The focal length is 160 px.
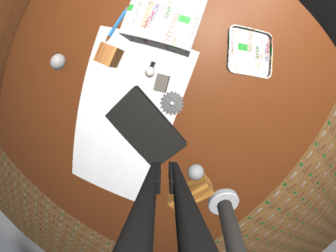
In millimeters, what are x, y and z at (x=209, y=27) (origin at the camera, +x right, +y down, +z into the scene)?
(90, -211, 296)

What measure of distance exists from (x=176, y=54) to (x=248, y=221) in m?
1.638

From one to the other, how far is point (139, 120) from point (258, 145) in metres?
0.292

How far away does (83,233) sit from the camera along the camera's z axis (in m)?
1.556

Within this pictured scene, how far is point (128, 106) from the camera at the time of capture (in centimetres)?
33.2

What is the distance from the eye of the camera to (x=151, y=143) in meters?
0.352

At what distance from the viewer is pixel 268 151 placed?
36.2 centimetres

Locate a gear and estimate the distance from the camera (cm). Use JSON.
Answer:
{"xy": [170, 107], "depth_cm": 34.0}

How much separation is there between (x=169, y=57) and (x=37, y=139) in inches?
19.24

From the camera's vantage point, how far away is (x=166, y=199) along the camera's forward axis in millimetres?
427

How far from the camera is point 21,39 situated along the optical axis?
0.325 metres

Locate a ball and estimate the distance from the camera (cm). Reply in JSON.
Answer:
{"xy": [196, 172], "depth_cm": 35.2}

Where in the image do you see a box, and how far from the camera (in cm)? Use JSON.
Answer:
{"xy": [145, 127], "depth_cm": 34.2}

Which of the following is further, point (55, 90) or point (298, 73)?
point (55, 90)

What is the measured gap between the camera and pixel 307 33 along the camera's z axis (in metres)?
0.261

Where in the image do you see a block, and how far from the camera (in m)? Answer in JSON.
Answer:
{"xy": [161, 82], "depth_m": 0.316}

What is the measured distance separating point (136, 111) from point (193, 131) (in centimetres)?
13.5

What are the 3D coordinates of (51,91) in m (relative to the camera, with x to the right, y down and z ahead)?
(-0.329, -0.097, 0.367)

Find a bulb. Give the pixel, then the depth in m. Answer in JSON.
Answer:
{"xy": [150, 70], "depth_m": 0.316}

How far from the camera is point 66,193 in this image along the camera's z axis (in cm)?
47.0

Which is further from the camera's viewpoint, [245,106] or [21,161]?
[21,161]

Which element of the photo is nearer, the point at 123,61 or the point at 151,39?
the point at 151,39
